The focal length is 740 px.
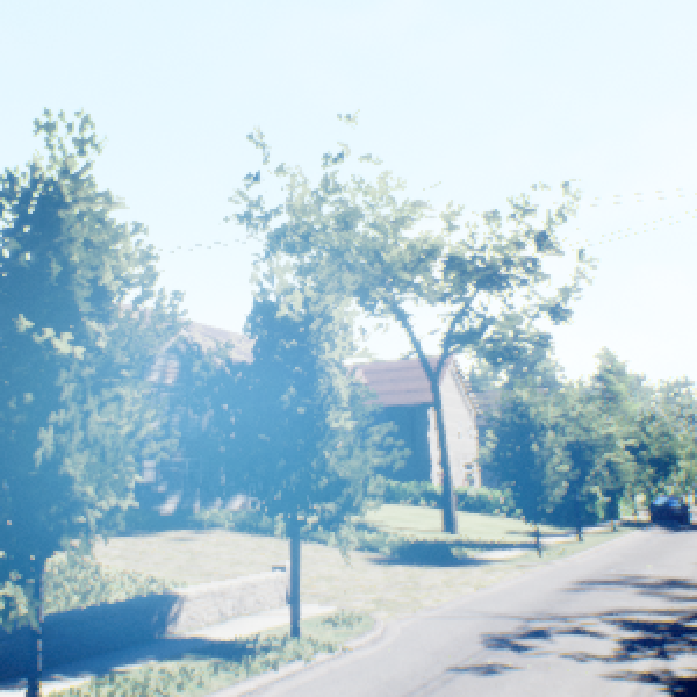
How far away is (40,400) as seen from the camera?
29.3ft

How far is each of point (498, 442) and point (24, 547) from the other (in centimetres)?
2296

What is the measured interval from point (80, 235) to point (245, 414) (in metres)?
4.89

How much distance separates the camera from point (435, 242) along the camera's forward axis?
1386 inches

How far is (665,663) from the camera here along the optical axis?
509 inches

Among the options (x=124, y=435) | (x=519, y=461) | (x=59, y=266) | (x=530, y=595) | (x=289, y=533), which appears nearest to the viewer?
(x=59, y=266)

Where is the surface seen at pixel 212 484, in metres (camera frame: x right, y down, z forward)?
(-7.28, 7.10, 38.81)

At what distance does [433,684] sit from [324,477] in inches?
150

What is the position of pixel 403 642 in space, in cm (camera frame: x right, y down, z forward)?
(93, 544, 1432)

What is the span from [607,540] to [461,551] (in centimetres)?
958

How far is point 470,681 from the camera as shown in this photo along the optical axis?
11.6 meters

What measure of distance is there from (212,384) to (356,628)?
18.7ft

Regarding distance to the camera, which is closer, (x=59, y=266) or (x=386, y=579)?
(x=59, y=266)

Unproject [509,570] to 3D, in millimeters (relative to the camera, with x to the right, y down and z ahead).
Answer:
(5030, 7097, 25046)

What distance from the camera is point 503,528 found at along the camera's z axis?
137ft

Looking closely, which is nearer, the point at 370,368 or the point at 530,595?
the point at 530,595

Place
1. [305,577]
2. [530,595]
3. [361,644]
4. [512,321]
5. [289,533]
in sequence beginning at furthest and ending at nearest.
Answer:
[512,321] > [305,577] > [530,595] > [289,533] > [361,644]

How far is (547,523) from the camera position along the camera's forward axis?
4664cm

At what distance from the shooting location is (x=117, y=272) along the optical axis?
33.2 ft

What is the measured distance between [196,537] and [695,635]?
58.6 feet

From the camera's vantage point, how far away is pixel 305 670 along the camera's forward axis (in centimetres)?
1223

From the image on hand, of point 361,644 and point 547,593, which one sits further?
point 547,593

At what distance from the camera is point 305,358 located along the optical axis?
14060 millimetres
